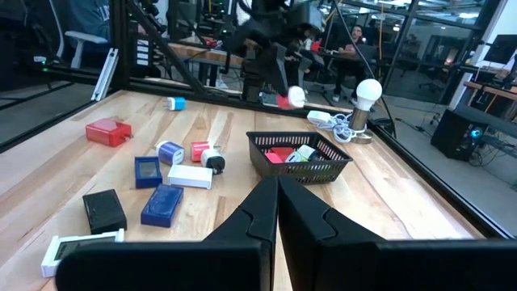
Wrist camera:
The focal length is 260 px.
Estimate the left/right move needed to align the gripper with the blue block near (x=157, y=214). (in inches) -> left 5.0 inches
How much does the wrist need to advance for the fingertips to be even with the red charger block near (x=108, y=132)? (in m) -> 0.320 meters
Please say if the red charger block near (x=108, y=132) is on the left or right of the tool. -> left
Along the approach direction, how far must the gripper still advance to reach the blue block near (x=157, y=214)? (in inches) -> 6.2 inches
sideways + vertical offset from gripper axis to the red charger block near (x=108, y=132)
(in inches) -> left 10.3 inches; down 3.0 inches
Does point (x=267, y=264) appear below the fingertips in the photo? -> yes
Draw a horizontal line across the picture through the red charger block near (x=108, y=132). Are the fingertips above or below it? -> below
